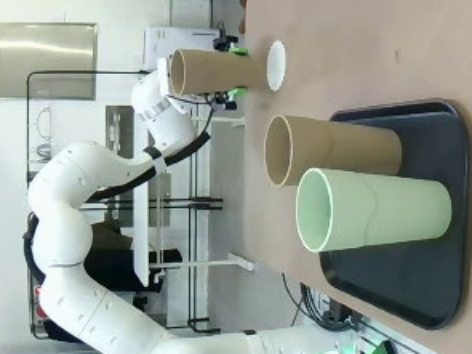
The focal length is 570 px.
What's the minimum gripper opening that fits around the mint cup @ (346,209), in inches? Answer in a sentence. The breadth of the mint cup @ (346,209) is about 2.8 inches.
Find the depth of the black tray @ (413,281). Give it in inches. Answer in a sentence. Along the camera's viewing axis, the black tray @ (413,281) is 26.8 inches out.
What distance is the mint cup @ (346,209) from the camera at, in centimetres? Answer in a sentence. In this image, the depth of the mint cup @ (346,209) is roughly 55.0 centimetres.
